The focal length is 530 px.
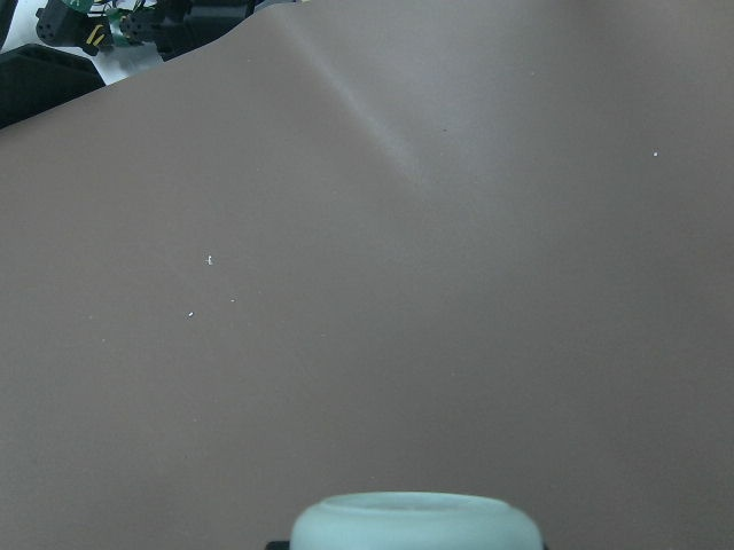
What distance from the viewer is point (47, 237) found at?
38.6 centimetres

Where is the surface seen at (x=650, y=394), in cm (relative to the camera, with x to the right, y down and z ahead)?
(17.4, 7.2, 32.7)

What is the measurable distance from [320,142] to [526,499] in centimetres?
28.9

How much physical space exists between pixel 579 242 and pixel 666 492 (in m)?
0.17

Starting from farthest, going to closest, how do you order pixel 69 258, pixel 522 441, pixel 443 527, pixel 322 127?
pixel 322 127 > pixel 69 258 > pixel 522 441 > pixel 443 527

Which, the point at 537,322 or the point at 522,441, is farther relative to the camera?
the point at 537,322

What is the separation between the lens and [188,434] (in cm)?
32.2

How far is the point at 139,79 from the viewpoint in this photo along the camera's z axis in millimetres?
453

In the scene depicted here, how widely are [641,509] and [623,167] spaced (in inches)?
9.45

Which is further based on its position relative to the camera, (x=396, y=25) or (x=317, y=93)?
(x=396, y=25)

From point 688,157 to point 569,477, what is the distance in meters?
0.26

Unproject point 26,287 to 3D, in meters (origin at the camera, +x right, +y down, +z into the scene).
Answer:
(-0.237, 0.006, 0.369)

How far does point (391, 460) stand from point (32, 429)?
8.68 inches

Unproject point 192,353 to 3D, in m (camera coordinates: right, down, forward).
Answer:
(-0.113, 0.049, 0.345)

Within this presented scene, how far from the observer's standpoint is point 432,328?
349 millimetres

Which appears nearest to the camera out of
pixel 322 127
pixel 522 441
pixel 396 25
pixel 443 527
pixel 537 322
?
pixel 443 527

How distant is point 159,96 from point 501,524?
407mm

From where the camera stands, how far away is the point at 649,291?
35.7 cm

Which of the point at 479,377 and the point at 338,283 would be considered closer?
the point at 479,377

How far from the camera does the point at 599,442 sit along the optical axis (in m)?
0.32

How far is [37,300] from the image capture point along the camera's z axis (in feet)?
1.20

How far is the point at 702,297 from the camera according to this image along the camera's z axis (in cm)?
35.4

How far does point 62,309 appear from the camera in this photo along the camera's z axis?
0.36 metres
